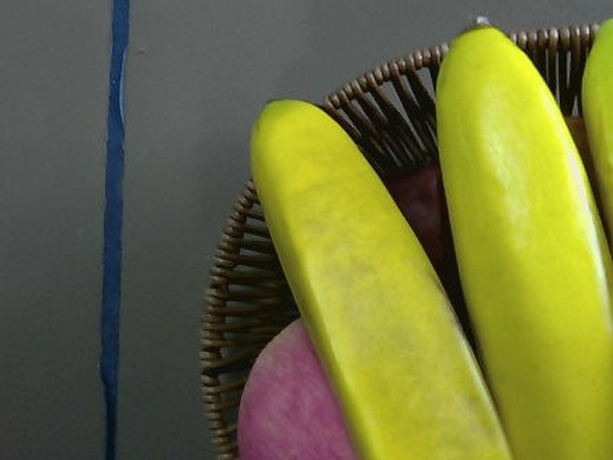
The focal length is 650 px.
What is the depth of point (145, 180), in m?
0.301
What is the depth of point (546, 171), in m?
0.158
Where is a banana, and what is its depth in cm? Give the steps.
Position in the image: (532, 250)
Opposite edges: (462, 278), (606, 244)
Apparent span = sqrt((606 - 462)**2 + (278 - 244)**2) = 148 px
Real span ~ 3.5 cm
Depth = focal length * real span / apparent span = 650 * 3.5 / 148 = 15.4 cm
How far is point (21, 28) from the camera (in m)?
0.324
